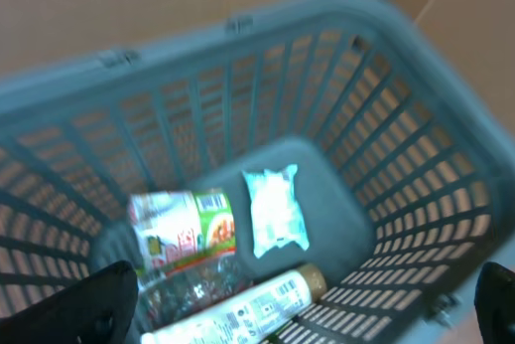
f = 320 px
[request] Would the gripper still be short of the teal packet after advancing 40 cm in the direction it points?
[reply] No.
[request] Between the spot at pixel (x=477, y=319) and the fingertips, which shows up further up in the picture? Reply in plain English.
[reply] The fingertips are further up in the picture.
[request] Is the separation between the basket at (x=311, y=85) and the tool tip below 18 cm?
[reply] No.
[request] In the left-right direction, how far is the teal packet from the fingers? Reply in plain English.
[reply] Estimate: 3.1 cm to the left.
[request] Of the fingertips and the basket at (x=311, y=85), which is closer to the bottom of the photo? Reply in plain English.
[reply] The fingertips are nearer the bottom of the photo than the basket at (x=311, y=85).
